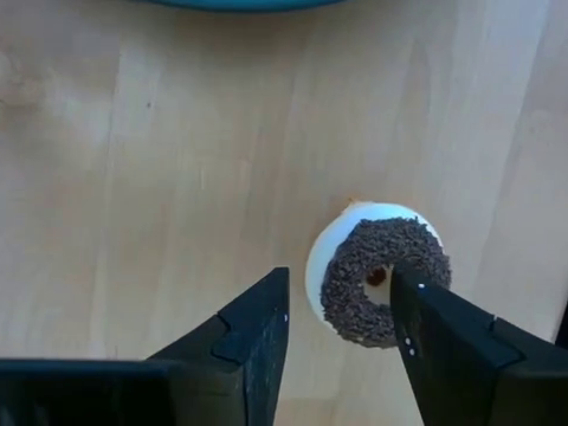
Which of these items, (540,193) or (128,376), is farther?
(540,193)

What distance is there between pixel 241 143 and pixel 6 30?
3.02 inches

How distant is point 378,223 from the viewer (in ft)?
0.394

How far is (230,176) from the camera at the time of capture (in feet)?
0.431

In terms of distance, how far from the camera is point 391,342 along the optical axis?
126mm

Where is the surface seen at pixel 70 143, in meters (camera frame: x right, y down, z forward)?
(-0.068, -0.022, 0.123)

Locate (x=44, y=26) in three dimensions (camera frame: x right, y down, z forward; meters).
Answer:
(-0.072, -0.056, 0.117)

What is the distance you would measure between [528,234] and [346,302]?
86 mm

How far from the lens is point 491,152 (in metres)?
0.142

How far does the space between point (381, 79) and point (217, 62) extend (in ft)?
0.183

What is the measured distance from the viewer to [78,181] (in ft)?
0.413

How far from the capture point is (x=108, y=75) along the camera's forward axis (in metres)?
0.121

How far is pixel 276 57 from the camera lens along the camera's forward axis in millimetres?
126

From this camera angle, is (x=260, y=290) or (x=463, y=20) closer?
(x=260, y=290)

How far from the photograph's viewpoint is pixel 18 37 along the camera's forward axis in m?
0.116

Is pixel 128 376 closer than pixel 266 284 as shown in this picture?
Yes

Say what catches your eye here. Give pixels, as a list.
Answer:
- chocolate-sprinkled donut [383, 281]
